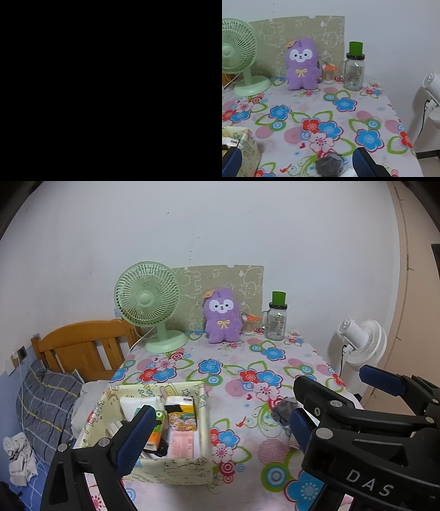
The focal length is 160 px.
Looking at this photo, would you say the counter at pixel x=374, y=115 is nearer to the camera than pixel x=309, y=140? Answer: no
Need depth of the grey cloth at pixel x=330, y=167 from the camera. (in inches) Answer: 10.8
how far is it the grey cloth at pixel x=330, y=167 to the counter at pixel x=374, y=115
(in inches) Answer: 10.3
